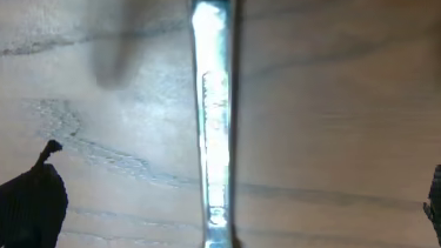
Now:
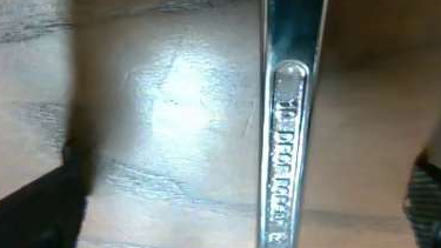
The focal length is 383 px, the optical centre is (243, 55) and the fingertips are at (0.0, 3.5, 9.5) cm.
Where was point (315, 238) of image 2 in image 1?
[251, 207]
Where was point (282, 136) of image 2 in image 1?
[213, 126]
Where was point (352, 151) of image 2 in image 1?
[270, 137]
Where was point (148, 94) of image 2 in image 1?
[120, 93]
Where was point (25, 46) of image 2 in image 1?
[32, 57]
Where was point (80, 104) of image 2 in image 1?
[70, 99]
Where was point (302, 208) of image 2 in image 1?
[238, 182]
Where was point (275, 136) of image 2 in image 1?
[208, 126]
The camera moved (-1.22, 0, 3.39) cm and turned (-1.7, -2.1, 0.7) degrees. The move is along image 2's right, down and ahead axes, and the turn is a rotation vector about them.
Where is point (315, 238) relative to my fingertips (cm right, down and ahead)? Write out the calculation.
In image 1: (251, 207)
Lens distortion: small
Corrected for the turn = (251, 207) rotated by (1.7, 2.1, -0.7) degrees = (267, 194)
Disparity in x = 267 - 315 = -48 px
Pixels from centre = 267 - 243 = 24 px
Depth = (focal length · move right - pixels from centre · move ahead) / disparity = (383 · (-1.22) - 24 · 3.39) / (-48) = (-467.26 - 81.36) / (-48) = -548.62 / (-48) = 11.4 cm
Right of the camera = (x - centre x) · depth / focal length = (315 - 243) · 11.4 / 383 = 2.1 cm
Down from the camera = (y - centre y) · depth / focal length = (238 - 55) · 11.4 / 383 = 5.4 cm
Offset = (right, down, depth) - fingertips = (2.1, 5.4, 11.4) - (0.0, 3.5, 9.5) = (2.1, 1.9, 1.9) cm
Would the fingertips close on that exact spot? no
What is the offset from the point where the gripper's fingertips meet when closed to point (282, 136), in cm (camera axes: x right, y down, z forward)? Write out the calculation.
In image 1: (213, 126)
Lens distortion: small
Corrected for the turn = (213, 126) rotated by (1.7, 2.1, -0.7) degrees = (228, 114)
Disparity in x = 228 - 282 = -54 px
Pixels from centre = 228 - 243 = -15 px
Depth = (focal length · move right - pixels from centre · move ahead) / disparity = (383 · (-1.22) - (-15) · 3.39) / (-54) = (-467.26 - (-50.85)) / (-54) = -416.41 / (-54) = 7.7 cm
Right of the camera = (x - centre x) · depth / focal length = (282 - 243) · 7.7 / 383 = 0.8 cm
Down from the camera = (y - centre y) · depth / focal length = (136 - 55) · 7.7 / 383 = 1.6 cm
Offset = (right, down, depth) - fingertips = (0.8, 1.6, 7.7) - (0.0, 3.5, 9.5) = (0.8, -1.9, -1.8) cm
Would the fingertips close on that exact spot? no
